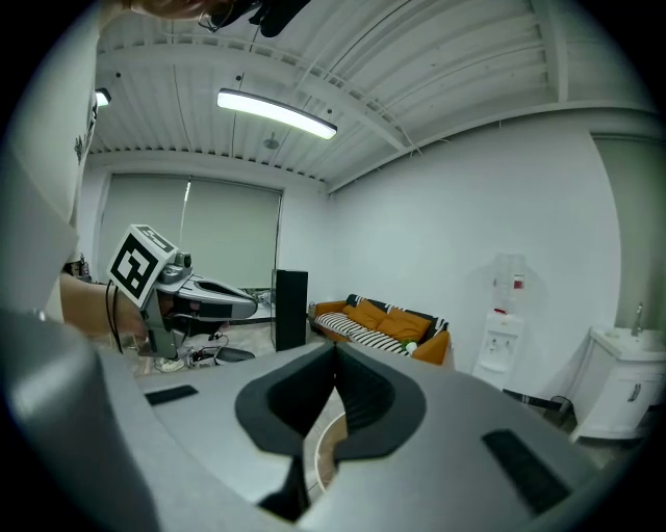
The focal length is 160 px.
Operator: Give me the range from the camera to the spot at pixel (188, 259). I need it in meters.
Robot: Around 0.19 metres.
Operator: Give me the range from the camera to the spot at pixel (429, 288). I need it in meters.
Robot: Around 1.70 metres.
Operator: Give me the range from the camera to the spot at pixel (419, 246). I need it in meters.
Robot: Around 1.83 metres.
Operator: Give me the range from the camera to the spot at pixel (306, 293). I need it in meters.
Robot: Around 2.08 metres.
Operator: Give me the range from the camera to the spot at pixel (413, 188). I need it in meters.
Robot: Around 1.88 metres.
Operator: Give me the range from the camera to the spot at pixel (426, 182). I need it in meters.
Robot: Around 1.72 metres.
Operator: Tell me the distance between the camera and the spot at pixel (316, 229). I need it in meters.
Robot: Approximately 3.38 metres.
